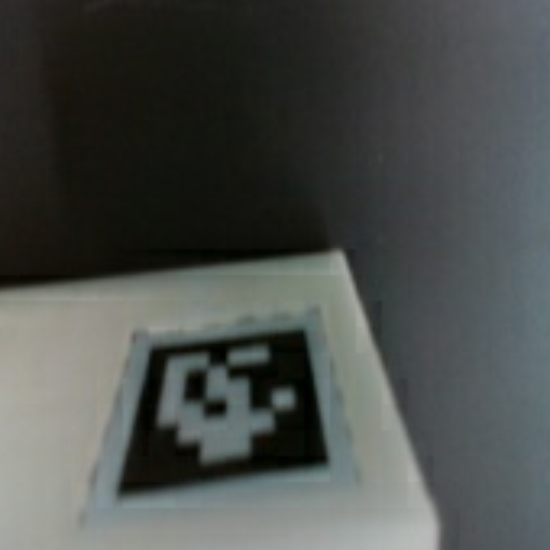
Camera-to-pixel column 160, row 244 range? Reply in plain English.
Around 8.2 cm.
Quick one: depth of pixel column 467, row 464? Reply in plain English.
Depth: 9.3 cm.
Could you estimate how far pixel column 331, row 147 is from the camera? Reply in plain English.
The camera is 8.1 cm from pixel column 331, row 147.
the depth at pixel column 43, row 247? Reply in plain English.
The camera is 8.0 cm from pixel column 43, row 247.
Less than 9.4 cm between the lens and pixel column 43, row 27? (yes/no)
yes
